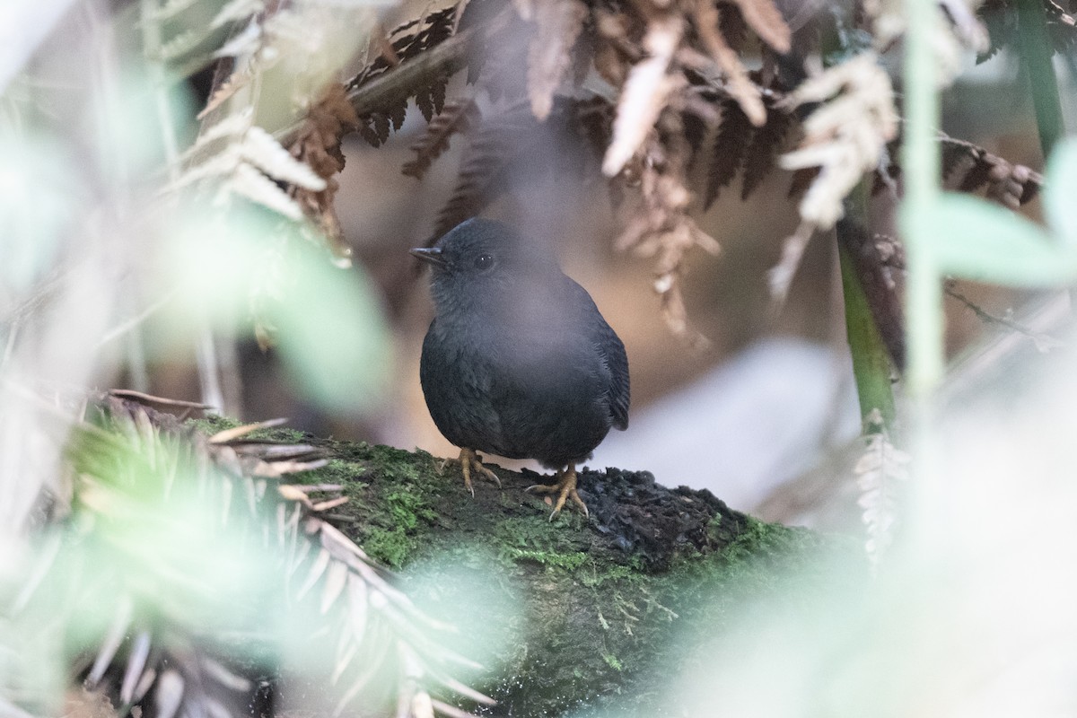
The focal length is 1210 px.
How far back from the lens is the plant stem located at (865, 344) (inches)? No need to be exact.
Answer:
17 inches
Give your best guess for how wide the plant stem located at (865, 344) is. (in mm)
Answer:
12 millimetres
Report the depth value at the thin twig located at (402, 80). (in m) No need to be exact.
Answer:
0.39 metres
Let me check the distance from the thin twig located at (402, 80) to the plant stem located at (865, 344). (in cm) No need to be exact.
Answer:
18 centimetres
